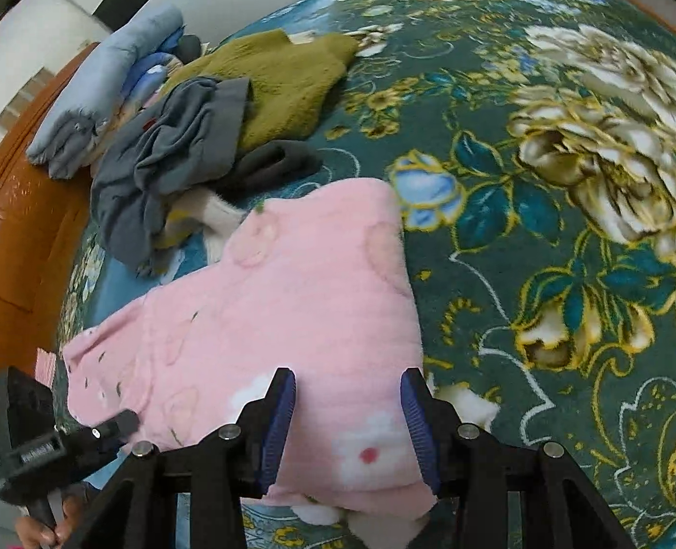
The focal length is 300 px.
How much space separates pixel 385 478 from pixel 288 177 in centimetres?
28.3

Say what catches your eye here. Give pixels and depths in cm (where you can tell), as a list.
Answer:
- green floral bedspread (565, 209): 16.5 cm
- folded light blue quilt (100, 78)
- wooden headboard (3, 238)

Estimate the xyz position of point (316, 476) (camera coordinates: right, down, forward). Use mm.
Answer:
(-11, 96, 120)

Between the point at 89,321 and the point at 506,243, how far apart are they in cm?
78.2

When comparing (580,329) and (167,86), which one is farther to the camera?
(167,86)

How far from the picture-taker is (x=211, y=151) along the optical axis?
0.883 feet

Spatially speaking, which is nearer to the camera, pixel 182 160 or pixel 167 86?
pixel 182 160

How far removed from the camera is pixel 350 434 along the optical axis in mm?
120

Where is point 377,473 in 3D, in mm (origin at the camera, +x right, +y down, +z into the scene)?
(17, 89, 111)

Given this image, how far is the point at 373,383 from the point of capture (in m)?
0.127

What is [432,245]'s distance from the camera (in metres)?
0.205

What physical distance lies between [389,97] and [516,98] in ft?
0.463

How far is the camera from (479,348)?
0.533ft

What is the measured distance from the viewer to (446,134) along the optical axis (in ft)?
0.783

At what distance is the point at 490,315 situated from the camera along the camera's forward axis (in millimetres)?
167

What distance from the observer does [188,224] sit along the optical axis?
1.128 ft

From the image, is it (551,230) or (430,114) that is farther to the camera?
(430,114)
